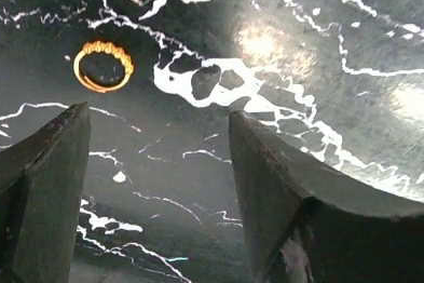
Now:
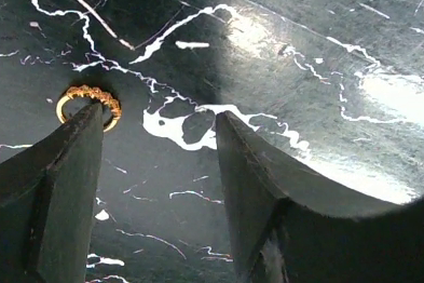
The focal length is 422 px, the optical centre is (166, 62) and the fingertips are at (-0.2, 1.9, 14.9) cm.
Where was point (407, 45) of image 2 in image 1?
out of view
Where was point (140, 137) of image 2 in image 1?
[152, 93]
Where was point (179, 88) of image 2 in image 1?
[186, 42]
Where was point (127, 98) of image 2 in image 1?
[138, 53]
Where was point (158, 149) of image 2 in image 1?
[169, 106]
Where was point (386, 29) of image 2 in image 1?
out of view
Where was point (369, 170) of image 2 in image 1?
[375, 125]
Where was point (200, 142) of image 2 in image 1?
[208, 97]
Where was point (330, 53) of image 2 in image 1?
[326, 4]
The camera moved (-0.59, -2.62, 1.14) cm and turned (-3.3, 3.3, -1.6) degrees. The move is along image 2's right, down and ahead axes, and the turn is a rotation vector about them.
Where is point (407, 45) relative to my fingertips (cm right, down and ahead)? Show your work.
Same point in image 1: out of view, so can't triangulate
Depth by eye ≈ 14.8 cm
Right of the camera = (x − centre x) × depth ÷ focal length = (407 − 166) × 14.8 ÷ 422 = 8.5 cm
Down from the camera = (y − centre y) × depth ÷ focal length = (45 − 62) × 14.8 ÷ 422 = -0.6 cm
From the fingertips = (right, down, depth) − fingertips = (8.5, -0.6, 14.8) − (-0.2, 1.9, 14.9) = (8.7, -2.5, -0.1) cm
Would closing now pinch that exact spot? no
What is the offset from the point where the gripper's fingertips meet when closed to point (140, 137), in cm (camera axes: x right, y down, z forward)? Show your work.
Same point in image 1: (152, 93)
Lens distortion: small
Without the rotation = (152, 93) rotated by (3.3, -3.3, 1.6) degrees = (127, 68)
Parallax in y = 68 − 137 = -69 px
Pixels from centre = 68 − 62 = 6 px
Depth = (focal length × move down − pixels from centre × move ahead) ÷ parallax = (422 × (-2.62) − 6 × 1.14) ÷ (-69) = (-1105.64 − 6.84) ÷ (-69) = -1112.48 ÷ (-69) = 16.1 cm
Right of the camera = (x − centre x) × depth ÷ focal length = (140 − 166) × 16.1 ÷ 422 = -1.0 cm
Down from the camera = (y − centre y) × depth ÷ focal length = (137 − 62) × 16.1 ÷ 422 = 2.9 cm
From the fingertips = (right, down, depth) − fingertips = (-1.0, 2.9, 16.1) − (-0.2, 1.9, 14.9) = (-0.8, 1.0, 1.2) cm
Would closing now pinch that exact spot? maybe
